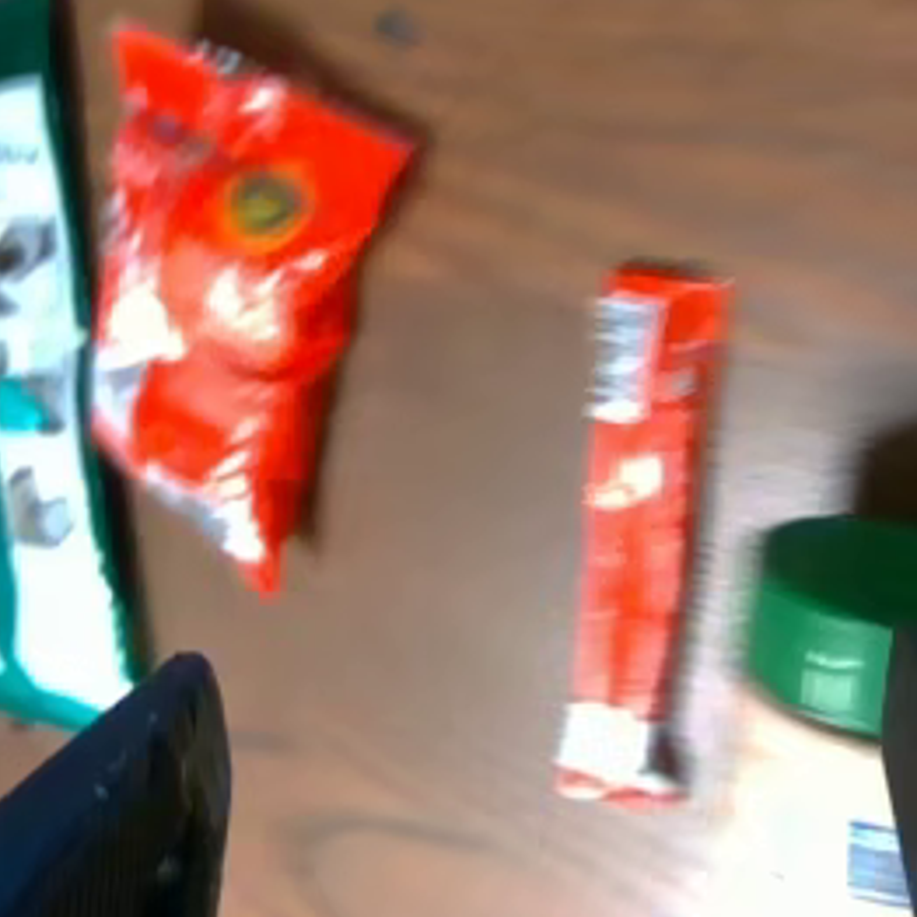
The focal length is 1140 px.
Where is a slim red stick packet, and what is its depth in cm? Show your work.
Location: (659, 309)
Edges: (620, 799), (664, 275)
Size in pixels = √((664 - 620)² + (799 - 275)²) = 526 px
True size ≈ 15.0 cm
Depth = focal length · true size / size in pixels = 1140 · 15.0 / 526 = 32.5 cm
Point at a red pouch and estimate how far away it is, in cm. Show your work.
Location: (253, 173)
Edges: (144, 480), (269, 75)
Size in pixels = √((269 - 144)² + (480 - 75)²) = 424 px
True size ≈ 14.3 cm
Depth = focal length · true size / size in pixels = 1140 · 14.3 / 424 = 38.4 cm
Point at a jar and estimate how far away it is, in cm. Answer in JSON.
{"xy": [862, 575], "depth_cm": 24.5}
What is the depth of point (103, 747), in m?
0.08
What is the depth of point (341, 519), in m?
0.38
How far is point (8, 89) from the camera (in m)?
0.43
